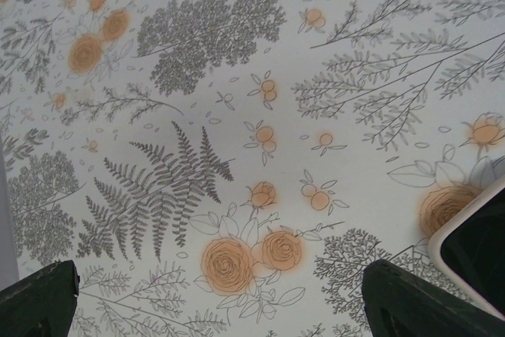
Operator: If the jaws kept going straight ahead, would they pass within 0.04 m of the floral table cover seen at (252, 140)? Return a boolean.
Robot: True
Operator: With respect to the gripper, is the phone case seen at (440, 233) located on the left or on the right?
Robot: Right.
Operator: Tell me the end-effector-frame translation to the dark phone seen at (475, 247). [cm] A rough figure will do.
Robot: Right: 14 cm, down: 4 cm, forward: 6 cm.
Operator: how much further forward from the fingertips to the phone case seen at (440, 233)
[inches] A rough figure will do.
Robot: 3 in.
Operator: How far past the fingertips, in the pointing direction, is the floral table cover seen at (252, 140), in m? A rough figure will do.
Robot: 0.14 m.
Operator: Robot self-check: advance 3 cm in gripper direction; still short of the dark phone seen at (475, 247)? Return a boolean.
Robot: True
